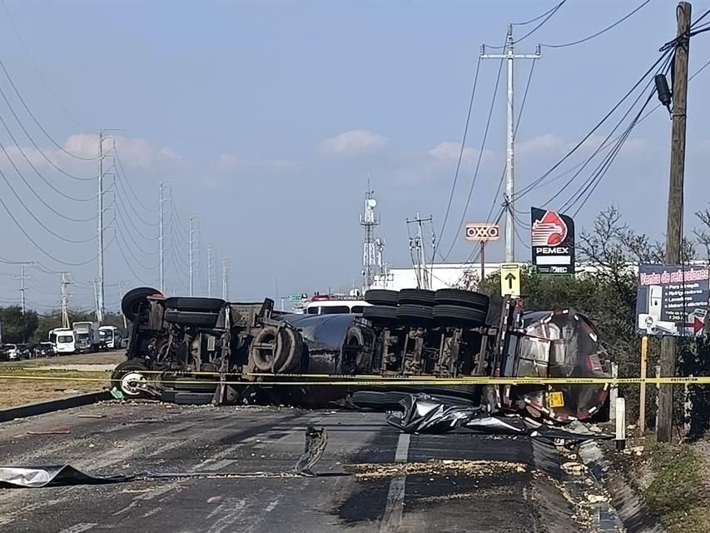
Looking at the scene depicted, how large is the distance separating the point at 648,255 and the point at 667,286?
6395 mm

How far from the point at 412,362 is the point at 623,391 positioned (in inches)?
155

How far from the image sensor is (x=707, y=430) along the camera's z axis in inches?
608

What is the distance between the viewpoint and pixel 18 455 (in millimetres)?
14551

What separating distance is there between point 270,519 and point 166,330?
13814mm

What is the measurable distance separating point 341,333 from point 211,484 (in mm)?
10201

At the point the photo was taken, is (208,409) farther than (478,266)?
No

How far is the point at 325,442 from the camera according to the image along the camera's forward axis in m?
14.6

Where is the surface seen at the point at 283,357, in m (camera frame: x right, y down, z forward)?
(-1.38, 1.76, 21.80)

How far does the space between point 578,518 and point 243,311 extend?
1274 centimetres

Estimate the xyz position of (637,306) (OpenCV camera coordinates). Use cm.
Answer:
(386, 54, 1545)

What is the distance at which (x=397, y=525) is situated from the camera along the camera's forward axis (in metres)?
9.63

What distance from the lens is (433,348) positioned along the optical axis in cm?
2055

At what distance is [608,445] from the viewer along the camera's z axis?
52.9 feet

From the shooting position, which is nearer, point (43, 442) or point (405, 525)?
point (405, 525)

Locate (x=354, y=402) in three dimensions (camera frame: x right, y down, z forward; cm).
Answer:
(-2, 252, 2091)

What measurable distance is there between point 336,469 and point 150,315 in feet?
36.6

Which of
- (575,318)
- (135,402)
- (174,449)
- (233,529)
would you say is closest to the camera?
(233,529)

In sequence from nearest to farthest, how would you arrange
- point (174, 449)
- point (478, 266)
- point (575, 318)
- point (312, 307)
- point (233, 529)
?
point (233, 529) < point (174, 449) < point (575, 318) < point (312, 307) < point (478, 266)

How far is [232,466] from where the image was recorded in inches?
529

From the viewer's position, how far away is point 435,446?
49.7ft

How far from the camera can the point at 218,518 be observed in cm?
997

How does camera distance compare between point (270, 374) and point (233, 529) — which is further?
point (270, 374)
